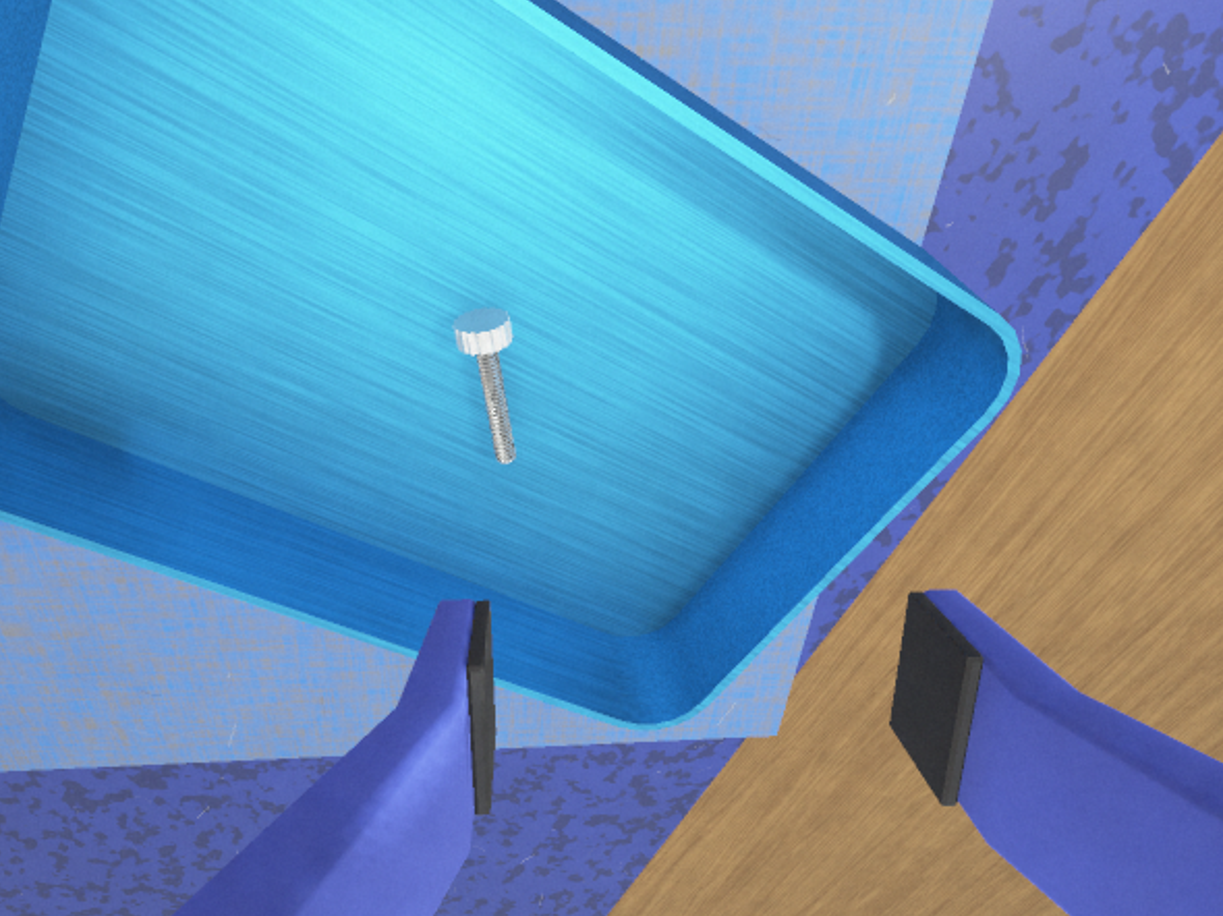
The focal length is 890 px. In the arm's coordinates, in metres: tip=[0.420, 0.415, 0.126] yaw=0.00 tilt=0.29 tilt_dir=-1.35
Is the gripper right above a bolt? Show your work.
Bolt: at (486, 340)
Going straight down, the gripper lands at: (549, 171)
Offset right in the picture ≈ -0.023 m
Offset up in the picture ≈ -0.048 m
Picture right, in the arm's axes = (cos(yaw), sin(yaw)) = (cos(0.00), sin(0.00)) = (1.000, 0.000)
Picture up, in the arm's axes = (-sin(yaw), cos(yaw)) = (0.000, 1.000)
Move = offset right · picture right + offset up · picture up = -0.023 · (1.000, 0.000) + (-0.048) · (0.000, 1.000) = (-0.023, -0.048) m
Goal = tip + move = (0.420, 0.415) + (-0.023, -0.048) = (0.397, 0.367) m
Length of the move = √((-0.023)² + (-0.048)²) = 0.053 m
Lined up (within 0.02 m)? 0.053 ≥ 0.02, so no
